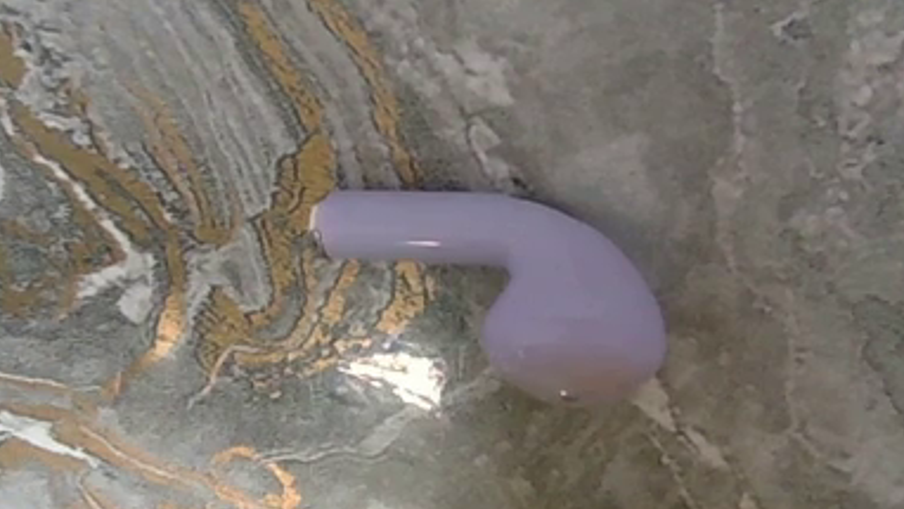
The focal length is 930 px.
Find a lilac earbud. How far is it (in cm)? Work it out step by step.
Location: (576, 320)
Edge pixels: (390, 192), (652, 375)
Span in pixels = sqrt((652 - 390)^2 + (375 - 192)^2) = 320 px
Physical span ≈ 2.8 cm
Depth = focal length * physical span / span in pixels = 930 * 2.8 / 320 = 8.1 cm
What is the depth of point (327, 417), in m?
0.094
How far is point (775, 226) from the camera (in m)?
0.082
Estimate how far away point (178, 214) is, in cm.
8.8
